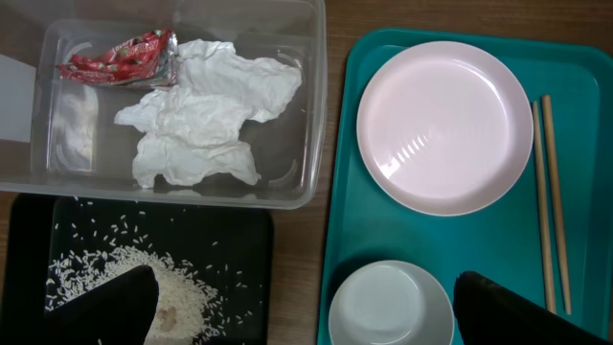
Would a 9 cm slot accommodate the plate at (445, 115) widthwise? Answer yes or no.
No.
